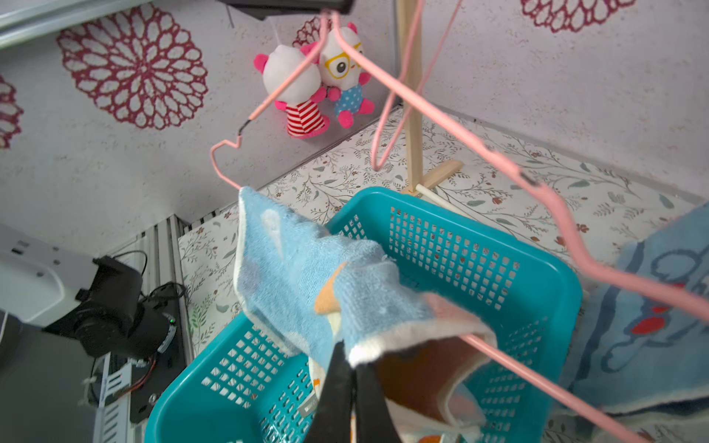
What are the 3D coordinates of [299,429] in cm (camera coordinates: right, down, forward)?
(-5.9, 22.6, 28.3)

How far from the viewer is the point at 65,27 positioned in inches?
14.51

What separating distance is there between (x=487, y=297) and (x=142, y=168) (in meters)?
0.69

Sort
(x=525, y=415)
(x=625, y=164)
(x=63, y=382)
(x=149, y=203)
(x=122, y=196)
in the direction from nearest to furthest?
(x=525, y=415)
(x=63, y=382)
(x=625, y=164)
(x=122, y=196)
(x=149, y=203)

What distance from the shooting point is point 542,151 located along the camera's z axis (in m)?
0.49

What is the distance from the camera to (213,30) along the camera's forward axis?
1.597 ft

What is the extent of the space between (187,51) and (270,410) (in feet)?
1.95

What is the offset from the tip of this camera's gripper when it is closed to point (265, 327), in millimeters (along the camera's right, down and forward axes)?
(-93, 61, 172)

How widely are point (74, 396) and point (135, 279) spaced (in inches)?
8.27

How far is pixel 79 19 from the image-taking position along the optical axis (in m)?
0.37

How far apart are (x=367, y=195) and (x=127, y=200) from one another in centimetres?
55.5

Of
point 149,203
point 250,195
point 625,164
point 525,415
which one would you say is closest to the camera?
point 525,415

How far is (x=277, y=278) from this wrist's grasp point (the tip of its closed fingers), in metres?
0.15

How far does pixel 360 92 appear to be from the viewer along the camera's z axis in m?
0.65

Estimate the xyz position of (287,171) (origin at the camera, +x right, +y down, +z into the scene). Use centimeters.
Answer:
(-18.4, -12.3, 71.5)

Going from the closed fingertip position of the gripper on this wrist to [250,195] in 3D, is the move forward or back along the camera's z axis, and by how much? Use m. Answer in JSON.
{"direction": "forward", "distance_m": 0.164}

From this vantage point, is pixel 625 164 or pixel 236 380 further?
pixel 625 164

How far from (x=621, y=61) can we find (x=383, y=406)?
59.8 cm

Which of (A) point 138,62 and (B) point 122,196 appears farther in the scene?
(B) point 122,196

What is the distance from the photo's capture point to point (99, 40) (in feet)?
1.36

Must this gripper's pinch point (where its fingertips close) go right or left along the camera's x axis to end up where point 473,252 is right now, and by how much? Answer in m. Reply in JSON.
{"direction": "right", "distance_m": 0.144}

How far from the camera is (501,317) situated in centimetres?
30.6

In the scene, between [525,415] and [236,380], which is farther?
[236,380]

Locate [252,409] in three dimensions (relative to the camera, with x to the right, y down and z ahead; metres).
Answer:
(-0.119, 0.217, 0.299)

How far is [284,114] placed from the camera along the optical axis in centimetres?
64.2

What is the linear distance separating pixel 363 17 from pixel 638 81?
0.55 meters

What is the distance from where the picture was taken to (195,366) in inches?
9.74
